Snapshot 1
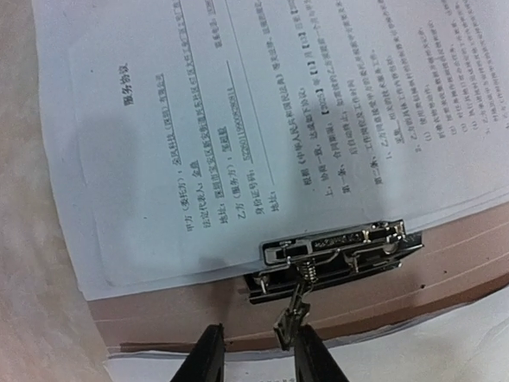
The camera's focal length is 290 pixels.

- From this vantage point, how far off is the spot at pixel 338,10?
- ~13.8 cm
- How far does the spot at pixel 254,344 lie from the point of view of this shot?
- ~15.4 cm
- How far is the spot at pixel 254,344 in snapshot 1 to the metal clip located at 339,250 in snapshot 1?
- ~7.3 cm
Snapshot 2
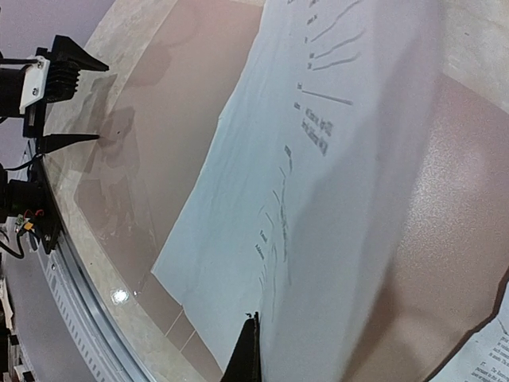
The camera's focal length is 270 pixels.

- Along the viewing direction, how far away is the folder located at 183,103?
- ~24.4 cm
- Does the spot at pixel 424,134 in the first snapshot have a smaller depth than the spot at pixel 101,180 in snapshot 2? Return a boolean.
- true
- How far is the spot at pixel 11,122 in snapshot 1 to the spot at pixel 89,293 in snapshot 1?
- ~13.0 cm
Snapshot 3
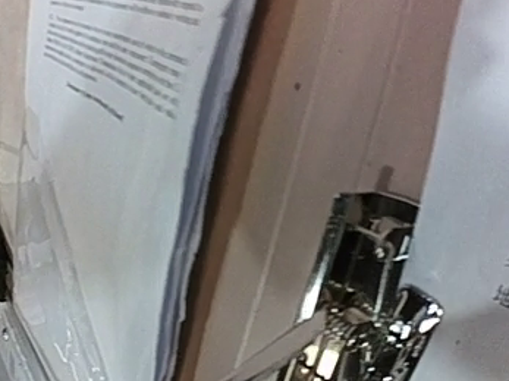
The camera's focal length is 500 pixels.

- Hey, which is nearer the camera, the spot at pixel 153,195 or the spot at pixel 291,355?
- the spot at pixel 291,355
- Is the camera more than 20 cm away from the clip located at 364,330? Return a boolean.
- false
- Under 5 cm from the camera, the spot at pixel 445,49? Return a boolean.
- false
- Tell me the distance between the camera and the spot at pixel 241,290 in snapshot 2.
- ~18.0 cm
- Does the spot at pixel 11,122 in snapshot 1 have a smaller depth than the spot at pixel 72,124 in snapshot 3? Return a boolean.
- true
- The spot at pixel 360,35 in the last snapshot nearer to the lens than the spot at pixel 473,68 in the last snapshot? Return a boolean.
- false
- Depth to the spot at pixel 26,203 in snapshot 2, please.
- ~32.5 cm
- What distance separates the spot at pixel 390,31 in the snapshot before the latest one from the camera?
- ~15.1 cm
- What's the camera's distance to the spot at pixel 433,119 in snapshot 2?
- ~14.9 cm
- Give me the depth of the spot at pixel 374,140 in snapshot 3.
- ~11.1 cm
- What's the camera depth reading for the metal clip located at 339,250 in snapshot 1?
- ~14.3 cm
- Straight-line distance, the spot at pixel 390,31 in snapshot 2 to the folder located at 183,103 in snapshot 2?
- ~19.0 cm
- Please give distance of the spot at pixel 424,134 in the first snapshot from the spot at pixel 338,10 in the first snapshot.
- ~8.3 cm
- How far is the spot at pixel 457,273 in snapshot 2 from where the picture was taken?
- ~13.1 cm
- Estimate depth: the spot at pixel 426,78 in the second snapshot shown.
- ~14.8 cm
